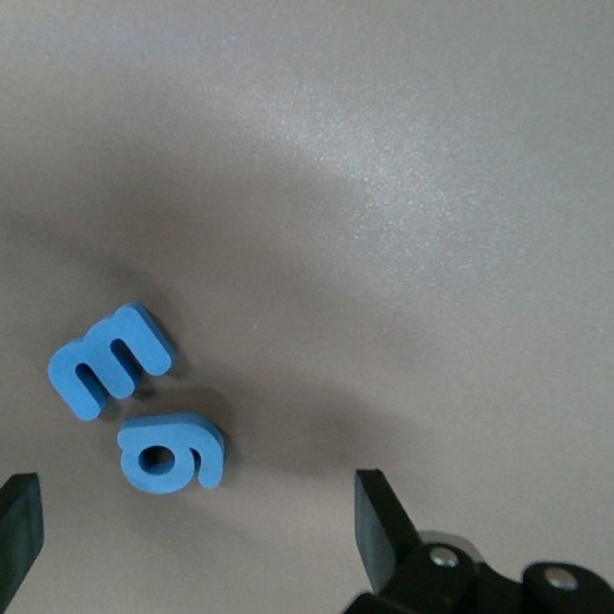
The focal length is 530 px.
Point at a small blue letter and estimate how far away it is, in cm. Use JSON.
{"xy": [186, 435], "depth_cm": 16.6}
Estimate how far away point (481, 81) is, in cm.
14.9
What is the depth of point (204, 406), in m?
0.17
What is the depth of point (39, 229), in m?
0.17
